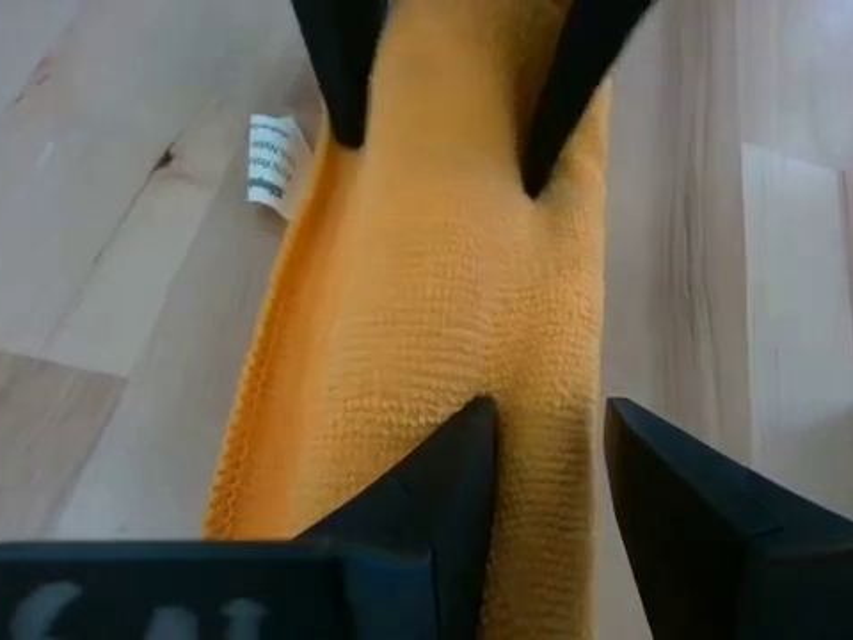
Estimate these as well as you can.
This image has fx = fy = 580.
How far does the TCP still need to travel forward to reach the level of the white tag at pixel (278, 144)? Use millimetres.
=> 24
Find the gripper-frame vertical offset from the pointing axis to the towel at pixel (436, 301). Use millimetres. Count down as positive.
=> -23
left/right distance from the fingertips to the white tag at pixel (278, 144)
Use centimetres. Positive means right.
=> -5.3
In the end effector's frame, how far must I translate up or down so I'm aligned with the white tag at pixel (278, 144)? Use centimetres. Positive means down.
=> -5.0
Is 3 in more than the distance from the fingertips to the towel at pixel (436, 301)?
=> Yes.
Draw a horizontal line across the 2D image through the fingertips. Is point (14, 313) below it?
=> No.
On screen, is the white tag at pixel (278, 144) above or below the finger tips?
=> Above.
